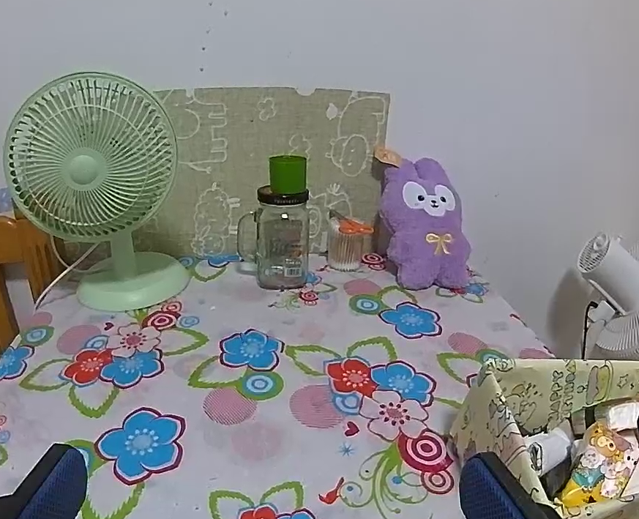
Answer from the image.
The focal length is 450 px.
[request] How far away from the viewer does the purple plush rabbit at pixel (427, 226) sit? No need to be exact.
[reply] The depth is 67 cm.
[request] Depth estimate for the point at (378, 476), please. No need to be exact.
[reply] Depth: 34 cm.
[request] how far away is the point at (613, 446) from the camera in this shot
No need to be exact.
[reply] It's about 27 cm away.
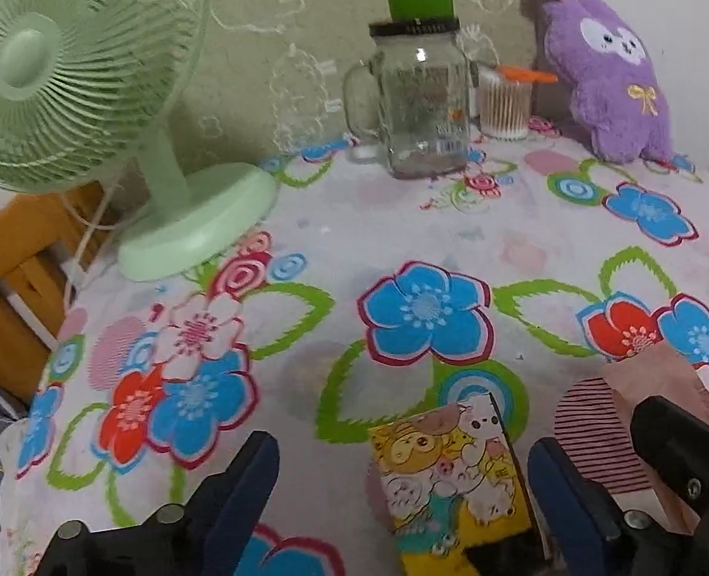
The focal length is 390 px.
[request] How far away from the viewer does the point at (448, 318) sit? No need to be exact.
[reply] The depth is 20 cm.
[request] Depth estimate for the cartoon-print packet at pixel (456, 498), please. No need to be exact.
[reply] Depth: 11 cm.
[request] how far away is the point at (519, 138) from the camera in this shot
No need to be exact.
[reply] It's about 37 cm away.
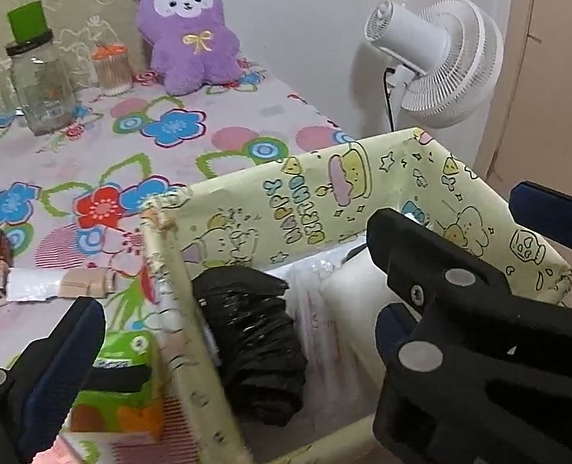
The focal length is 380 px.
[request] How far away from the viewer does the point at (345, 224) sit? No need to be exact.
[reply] The depth is 27 cm.
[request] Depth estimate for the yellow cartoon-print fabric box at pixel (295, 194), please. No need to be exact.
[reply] Depth: 23 cm.
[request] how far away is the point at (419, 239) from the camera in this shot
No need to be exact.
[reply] It's about 10 cm away.
